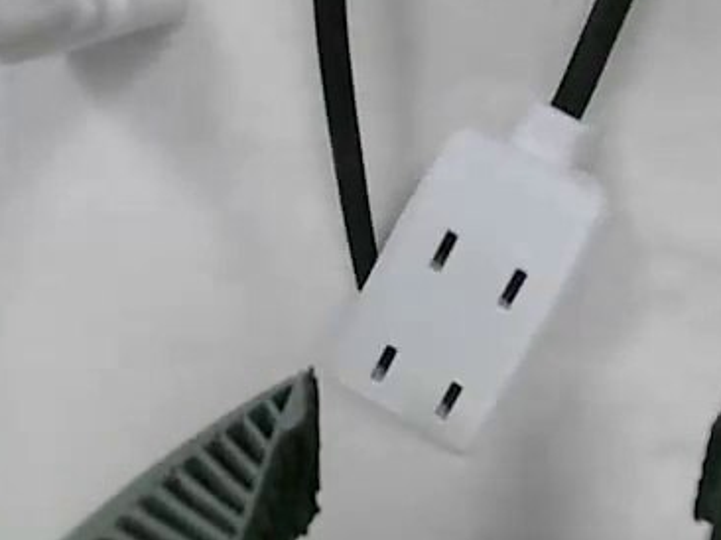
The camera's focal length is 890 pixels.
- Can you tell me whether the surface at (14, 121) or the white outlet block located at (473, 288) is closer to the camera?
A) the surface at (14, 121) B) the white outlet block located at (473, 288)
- B
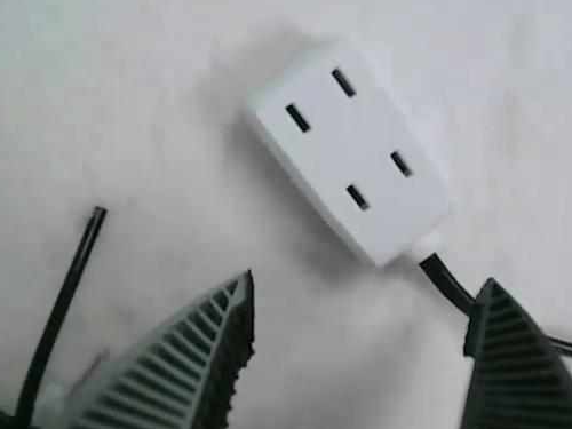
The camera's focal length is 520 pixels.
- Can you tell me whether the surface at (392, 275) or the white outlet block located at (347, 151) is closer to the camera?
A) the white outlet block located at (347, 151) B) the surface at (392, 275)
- A
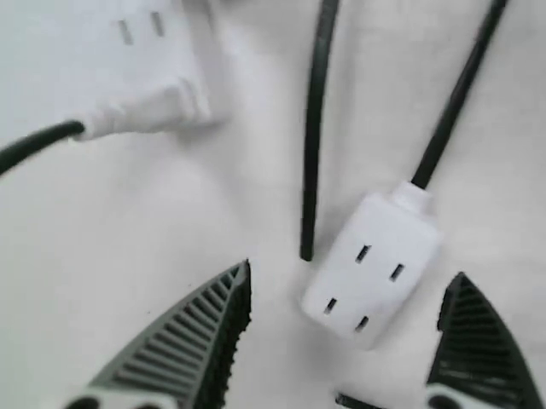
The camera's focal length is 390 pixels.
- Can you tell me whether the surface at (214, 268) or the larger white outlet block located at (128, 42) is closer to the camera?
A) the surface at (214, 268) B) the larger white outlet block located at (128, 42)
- B
